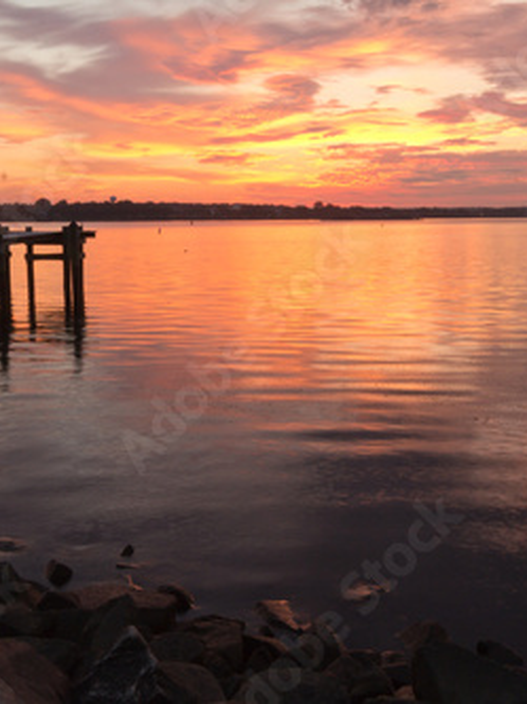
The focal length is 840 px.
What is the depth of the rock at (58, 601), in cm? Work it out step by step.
Opposite edges: (38, 603), (78, 603)
Actual size ≈ 36.8 cm
Apparent size = 78 − 38 = 40 px
Depth = focal length × actual size ÷ apparent size = 840 × 36.8 ÷ 40 = 772.8 cm
